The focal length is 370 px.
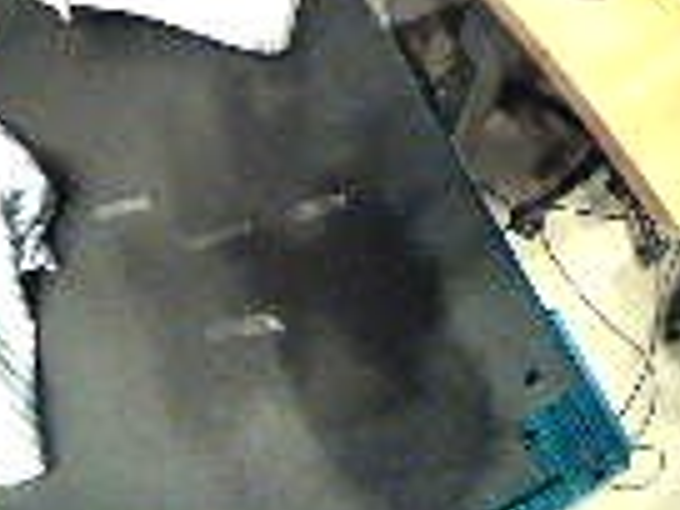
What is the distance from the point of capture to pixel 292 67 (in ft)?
0.945

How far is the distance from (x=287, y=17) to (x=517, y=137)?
101.0cm

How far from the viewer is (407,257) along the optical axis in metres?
0.261

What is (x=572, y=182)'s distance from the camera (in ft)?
2.970

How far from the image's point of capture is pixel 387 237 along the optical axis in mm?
263

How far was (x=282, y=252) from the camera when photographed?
0.267m

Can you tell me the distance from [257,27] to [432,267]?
0.708ft

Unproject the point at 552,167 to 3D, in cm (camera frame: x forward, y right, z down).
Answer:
(103.5, 63.6, -21.0)

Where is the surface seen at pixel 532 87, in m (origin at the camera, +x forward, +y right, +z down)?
(1.024, 0.618, -0.475)

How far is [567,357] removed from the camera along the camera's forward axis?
24.6 centimetres

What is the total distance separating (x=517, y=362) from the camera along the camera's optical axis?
0.246 meters

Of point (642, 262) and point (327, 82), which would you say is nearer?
point (327, 82)

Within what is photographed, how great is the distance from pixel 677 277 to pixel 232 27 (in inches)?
51.23

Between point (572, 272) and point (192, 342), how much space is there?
1030mm

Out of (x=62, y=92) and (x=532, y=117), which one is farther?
(x=532, y=117)

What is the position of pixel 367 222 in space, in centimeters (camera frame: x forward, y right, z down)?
(26.5, 1.8, -2.1)

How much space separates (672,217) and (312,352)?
0.287 m

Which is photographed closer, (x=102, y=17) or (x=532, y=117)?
(x=102, y=17)

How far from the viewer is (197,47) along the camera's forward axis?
11.78 inches

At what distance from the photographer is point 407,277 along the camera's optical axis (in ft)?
0.849

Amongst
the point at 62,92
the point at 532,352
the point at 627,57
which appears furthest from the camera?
the point at 62,92

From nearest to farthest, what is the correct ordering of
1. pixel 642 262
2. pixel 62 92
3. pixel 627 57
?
1. pixel 627 57
2. pixel 62 92
3. pixel 642 262

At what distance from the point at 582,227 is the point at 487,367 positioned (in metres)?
0.973
